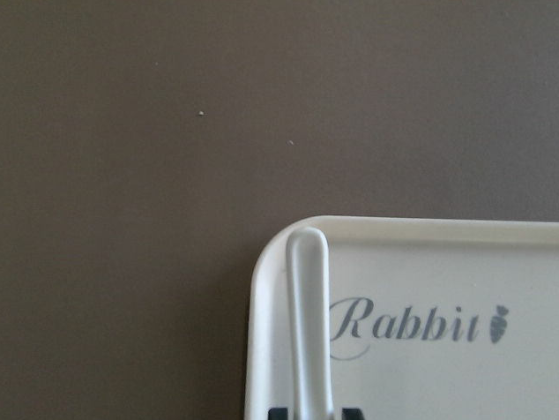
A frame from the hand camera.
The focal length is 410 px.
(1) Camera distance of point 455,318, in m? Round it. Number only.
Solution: 0.19
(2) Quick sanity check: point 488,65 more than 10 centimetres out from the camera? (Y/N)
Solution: Y
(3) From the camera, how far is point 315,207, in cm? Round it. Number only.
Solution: 21
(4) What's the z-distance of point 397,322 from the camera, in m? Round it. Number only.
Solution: 0.19
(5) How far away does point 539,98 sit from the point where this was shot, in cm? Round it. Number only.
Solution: 22
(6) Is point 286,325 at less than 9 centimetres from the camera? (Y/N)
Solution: N
